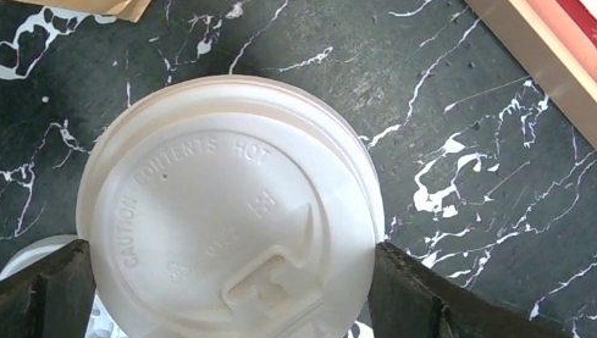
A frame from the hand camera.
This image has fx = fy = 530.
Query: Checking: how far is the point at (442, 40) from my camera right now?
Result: Close to 258 millimetres.
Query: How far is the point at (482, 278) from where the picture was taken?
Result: Approximately 289 millimetres.
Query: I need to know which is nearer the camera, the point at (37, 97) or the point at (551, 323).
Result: The point at (37, 97) is closest.
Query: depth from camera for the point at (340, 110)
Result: The camera is 262 millimetres from the point at (340, 110).
